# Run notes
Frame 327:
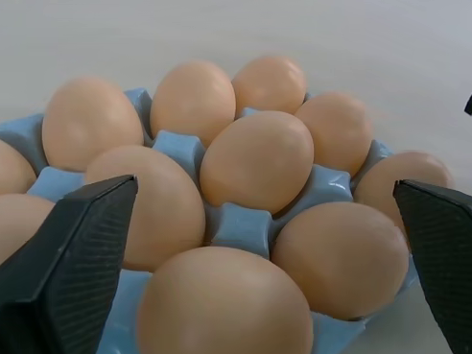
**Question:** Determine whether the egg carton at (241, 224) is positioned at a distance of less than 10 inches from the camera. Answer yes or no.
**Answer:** Yes

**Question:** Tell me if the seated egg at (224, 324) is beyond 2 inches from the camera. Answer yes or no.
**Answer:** Yes

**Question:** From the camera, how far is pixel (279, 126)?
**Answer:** 6.0 inches

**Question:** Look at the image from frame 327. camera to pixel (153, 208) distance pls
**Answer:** 4.7 inches

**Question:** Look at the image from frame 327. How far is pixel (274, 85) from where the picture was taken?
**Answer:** 7.8 inches

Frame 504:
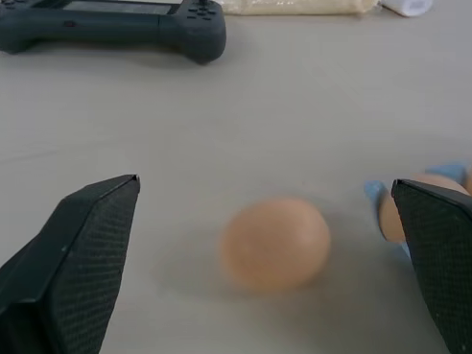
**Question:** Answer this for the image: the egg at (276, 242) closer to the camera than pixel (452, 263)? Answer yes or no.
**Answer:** No

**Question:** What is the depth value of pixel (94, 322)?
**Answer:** 2.9 inches

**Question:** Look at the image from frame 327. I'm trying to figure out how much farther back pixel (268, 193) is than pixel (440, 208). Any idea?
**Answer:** 2.5 inches

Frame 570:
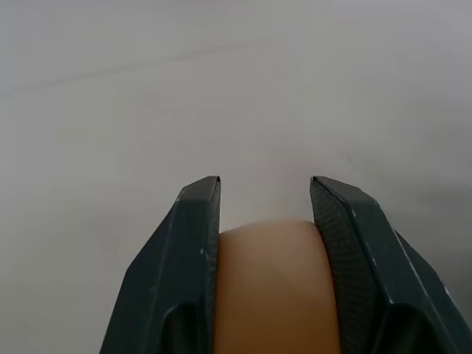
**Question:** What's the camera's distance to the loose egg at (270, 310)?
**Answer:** 2.8 inches

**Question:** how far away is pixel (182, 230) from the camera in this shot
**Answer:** 2.8 inches

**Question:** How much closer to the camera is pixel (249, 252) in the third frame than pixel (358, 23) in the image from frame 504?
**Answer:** 13.8 inches

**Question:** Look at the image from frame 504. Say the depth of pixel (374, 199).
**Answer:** 6.8 inches

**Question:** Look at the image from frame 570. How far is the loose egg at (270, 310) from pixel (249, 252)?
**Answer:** 0.5 inches

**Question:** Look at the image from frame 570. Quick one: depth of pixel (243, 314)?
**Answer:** 2.8 inches

